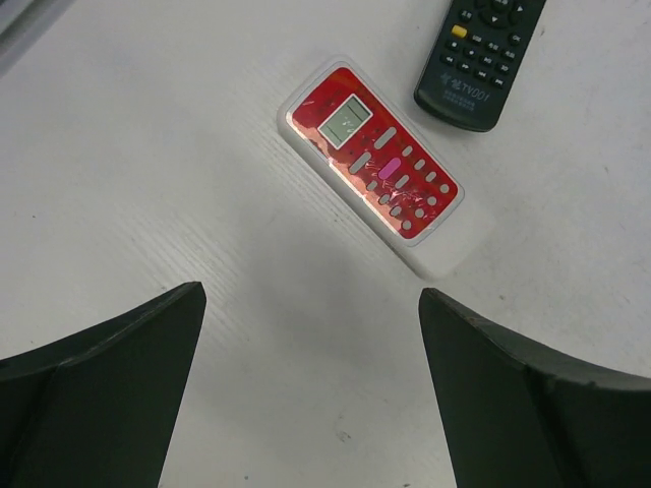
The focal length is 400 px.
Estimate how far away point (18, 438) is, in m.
0.062
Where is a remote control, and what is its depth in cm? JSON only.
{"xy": [478, 53], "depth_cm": 21.1}
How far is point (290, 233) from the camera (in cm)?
23.5
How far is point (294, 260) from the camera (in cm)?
23.6
